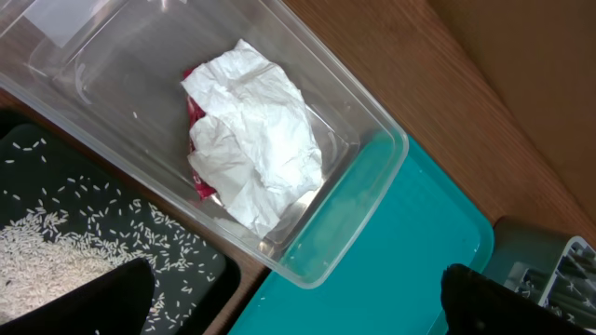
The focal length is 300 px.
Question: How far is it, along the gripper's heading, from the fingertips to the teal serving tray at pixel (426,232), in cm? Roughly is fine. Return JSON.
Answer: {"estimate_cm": 30}

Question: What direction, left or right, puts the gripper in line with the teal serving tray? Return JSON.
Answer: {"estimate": "right"}

